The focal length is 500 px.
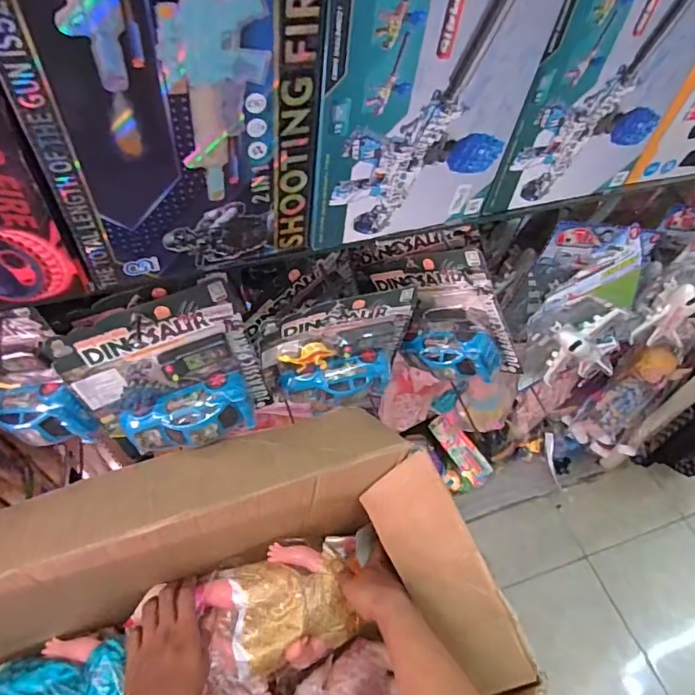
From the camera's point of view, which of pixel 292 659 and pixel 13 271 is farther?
pixel 292 659

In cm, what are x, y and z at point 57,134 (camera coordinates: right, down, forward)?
(-17.1, -12.6, 29.3)

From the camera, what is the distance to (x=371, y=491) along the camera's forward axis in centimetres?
66.6

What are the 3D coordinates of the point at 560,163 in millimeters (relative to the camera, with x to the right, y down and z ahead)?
(209, -180, 485)

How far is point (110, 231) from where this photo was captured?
360 millimetres

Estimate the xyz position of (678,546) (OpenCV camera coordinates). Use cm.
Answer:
(101.2, 60.8, 151.5)

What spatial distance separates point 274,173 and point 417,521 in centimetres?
45.0

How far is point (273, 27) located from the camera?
0.289 metres

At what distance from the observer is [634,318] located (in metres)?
0.840

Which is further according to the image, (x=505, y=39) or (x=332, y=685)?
(x=332, y=685)

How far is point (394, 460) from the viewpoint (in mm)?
629

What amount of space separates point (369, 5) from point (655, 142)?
37.0 cm

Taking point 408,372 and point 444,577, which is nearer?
point 444,577

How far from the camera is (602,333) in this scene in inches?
29.46

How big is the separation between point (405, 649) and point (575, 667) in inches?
44.04

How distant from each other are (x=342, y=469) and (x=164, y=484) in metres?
0.205

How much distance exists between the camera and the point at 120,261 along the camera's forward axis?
0.385 metres

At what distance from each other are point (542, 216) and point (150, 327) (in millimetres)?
567

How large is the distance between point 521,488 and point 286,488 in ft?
3.897

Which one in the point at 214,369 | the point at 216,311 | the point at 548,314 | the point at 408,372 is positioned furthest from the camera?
the point at 408,372

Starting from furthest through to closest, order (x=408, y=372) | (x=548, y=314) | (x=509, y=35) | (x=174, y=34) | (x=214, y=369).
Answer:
(x=408, y=372)
(x=548, y=314)
(x=214, y=369)
(x=509, y=35)
(x=174, y=34)

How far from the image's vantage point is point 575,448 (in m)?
1.602

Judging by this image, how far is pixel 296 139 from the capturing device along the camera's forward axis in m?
0.358
